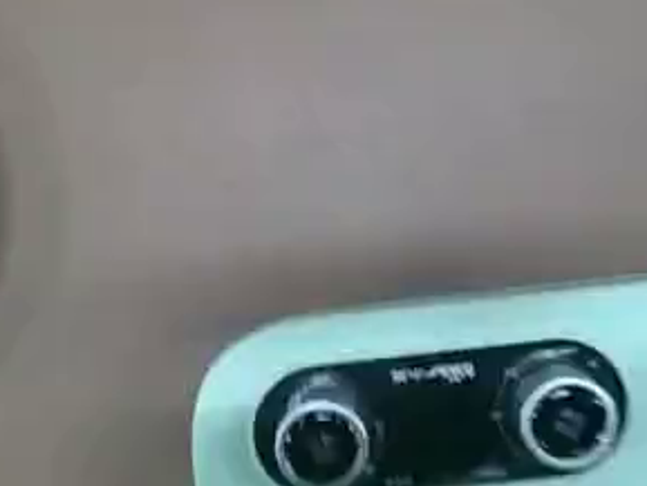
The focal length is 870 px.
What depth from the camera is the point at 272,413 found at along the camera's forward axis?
1.030ft

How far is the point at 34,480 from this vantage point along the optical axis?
38.1 centimetres

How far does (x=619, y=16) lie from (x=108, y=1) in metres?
0.214

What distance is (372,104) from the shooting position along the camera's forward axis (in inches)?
14.38

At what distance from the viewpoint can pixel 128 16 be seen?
1.208ft

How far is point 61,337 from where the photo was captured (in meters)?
0.377

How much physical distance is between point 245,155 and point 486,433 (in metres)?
0.151

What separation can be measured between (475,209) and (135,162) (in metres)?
0.146

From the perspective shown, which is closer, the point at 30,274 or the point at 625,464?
the point at 625,464

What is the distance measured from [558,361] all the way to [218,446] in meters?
0.127

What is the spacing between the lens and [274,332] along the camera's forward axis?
0.316 metres

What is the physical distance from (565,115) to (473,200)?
5.2 cm

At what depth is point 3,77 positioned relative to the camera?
0.372 m

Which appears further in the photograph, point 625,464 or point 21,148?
point 21,148

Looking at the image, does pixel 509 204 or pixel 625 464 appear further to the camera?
pixel 509 204

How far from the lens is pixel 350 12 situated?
0.364 metres

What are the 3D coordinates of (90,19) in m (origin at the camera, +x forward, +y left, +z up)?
(0.369, 0.099, 0.095)

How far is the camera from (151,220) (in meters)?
0.372

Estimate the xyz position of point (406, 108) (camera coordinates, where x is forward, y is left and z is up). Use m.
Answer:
(0.365, -0.035, 0.056)

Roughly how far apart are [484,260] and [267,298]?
0.094m

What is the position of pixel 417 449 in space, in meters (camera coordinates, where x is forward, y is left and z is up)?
(0.314, -0.034, -0.075)
